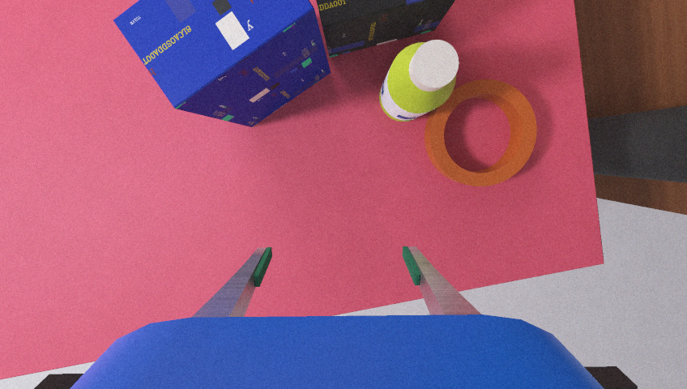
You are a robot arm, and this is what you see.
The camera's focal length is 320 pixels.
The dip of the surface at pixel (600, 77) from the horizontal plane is 90 degrees.
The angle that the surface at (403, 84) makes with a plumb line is 27 degrees.
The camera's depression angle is 82 degrees.
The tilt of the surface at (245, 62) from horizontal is 89 degrees.
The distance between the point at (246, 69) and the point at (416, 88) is 11.5 cm.
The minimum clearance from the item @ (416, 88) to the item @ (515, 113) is 0.7 cm.
